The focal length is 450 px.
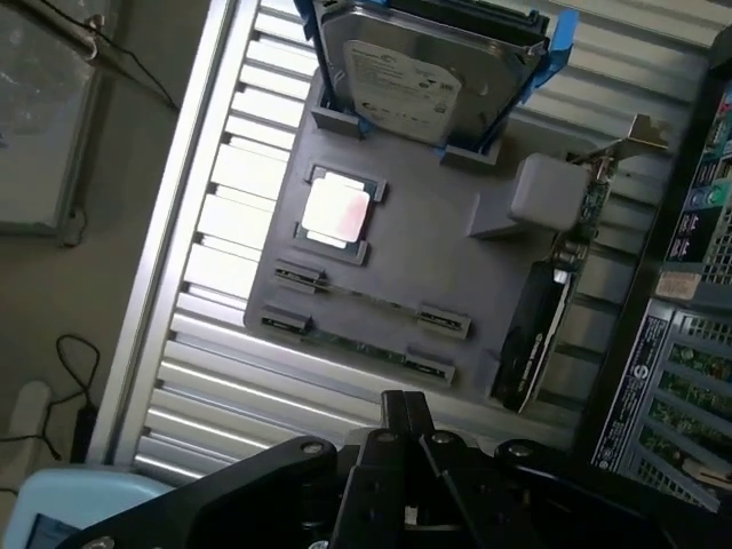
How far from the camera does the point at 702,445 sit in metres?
0.26

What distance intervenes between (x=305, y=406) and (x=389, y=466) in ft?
0.88

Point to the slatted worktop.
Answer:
(219, 379)

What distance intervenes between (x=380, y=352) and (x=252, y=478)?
251 mm

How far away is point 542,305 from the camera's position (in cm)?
26.2

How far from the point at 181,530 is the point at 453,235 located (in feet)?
0.93

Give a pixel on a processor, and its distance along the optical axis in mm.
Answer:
[337,211], 320 mm

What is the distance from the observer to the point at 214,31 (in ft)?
1.11

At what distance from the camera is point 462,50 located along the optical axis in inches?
7.44

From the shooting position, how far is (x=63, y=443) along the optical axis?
4.112 feet

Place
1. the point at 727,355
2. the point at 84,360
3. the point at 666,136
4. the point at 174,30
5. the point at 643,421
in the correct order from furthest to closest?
the point at 84,360
the point at 174,30
the point at 666,136
the point at 643,421
the point at 727,355

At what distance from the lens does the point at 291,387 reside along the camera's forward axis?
0.35m

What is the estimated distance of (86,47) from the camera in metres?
0.51

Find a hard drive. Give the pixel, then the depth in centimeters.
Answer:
[418, 69], 21.7 centimeters

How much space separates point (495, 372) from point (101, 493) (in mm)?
289

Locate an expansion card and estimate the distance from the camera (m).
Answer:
(538, 332), 0.261 m

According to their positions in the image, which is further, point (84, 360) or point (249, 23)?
point (84, 360)

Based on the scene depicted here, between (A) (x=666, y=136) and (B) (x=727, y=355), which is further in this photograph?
(A) (x=666, y=136)

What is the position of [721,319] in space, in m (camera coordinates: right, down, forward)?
(0.218, 0.024, 0.273)

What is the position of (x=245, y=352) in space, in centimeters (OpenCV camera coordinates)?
(-9.4, 5.7, 35.4)

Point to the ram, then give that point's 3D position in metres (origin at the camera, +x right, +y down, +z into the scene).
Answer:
(357, 344), at (-0.006, 0.049, 0.339)

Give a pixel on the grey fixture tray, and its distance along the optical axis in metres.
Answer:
(423,253), 0.332 metres

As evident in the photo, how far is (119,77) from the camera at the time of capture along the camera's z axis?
1.931 feet
